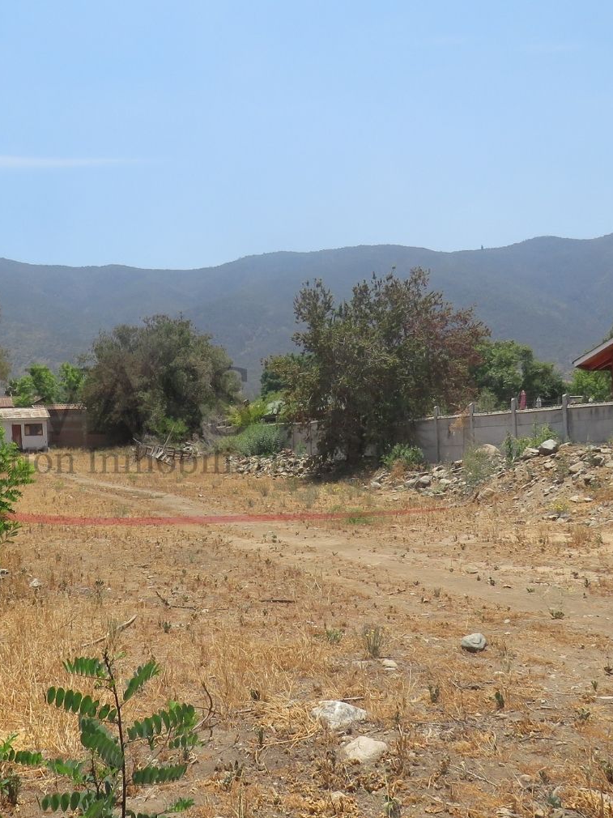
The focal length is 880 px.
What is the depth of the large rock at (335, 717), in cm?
575.4
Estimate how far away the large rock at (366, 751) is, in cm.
519.1
